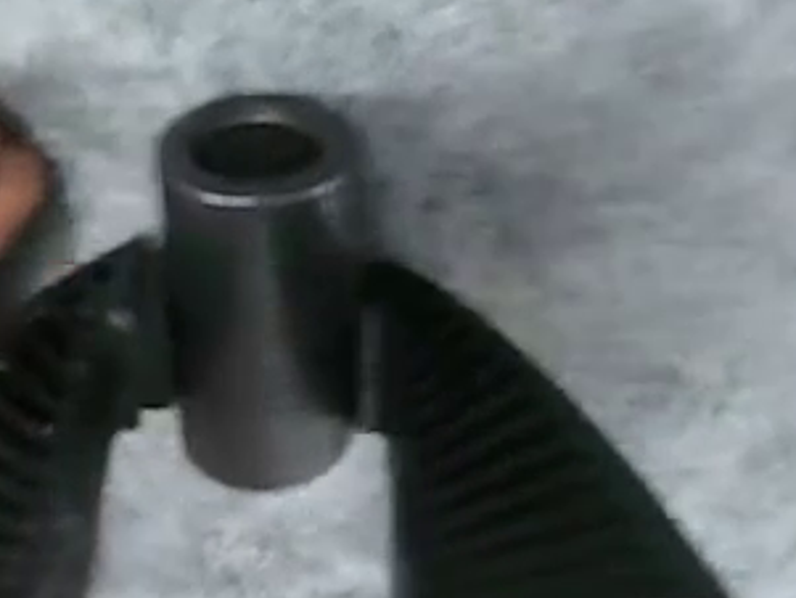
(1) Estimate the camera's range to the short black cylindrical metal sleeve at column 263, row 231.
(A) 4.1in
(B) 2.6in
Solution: (A) 4.1in
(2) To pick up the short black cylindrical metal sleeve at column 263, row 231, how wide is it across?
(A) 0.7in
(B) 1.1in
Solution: (A) 0.7in
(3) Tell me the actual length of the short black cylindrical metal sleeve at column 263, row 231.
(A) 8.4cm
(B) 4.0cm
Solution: (B) 4.0cm
